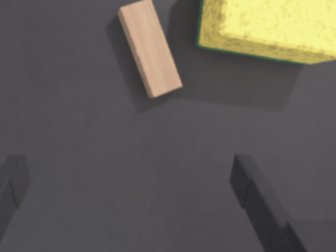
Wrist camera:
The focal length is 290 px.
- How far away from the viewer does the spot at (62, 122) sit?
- ~7.1 inches
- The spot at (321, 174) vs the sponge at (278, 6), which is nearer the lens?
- the sponge at (278, 6)
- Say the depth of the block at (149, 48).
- ~7.2 inches
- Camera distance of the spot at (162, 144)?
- ~8.0 inches
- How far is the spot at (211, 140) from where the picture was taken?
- ~8.4 inches
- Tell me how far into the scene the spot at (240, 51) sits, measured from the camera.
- ~8.0 inches
